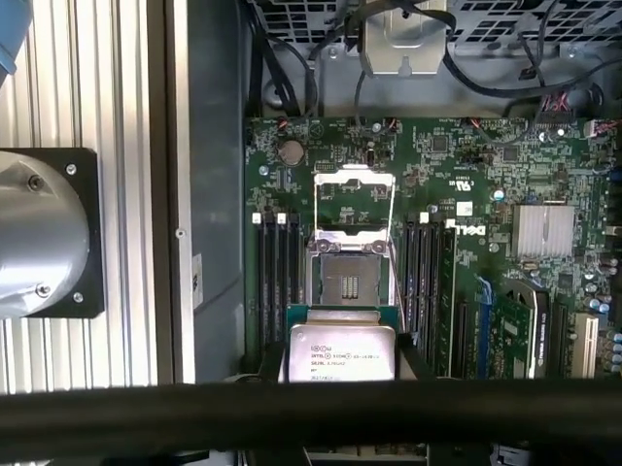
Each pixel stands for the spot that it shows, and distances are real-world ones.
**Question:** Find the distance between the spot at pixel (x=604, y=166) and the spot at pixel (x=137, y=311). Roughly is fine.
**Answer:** 43 cm

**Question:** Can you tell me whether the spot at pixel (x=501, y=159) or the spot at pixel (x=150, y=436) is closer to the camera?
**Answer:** The spot at pixel (x=150, y=436)

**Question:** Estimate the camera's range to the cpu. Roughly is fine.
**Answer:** 18 cm

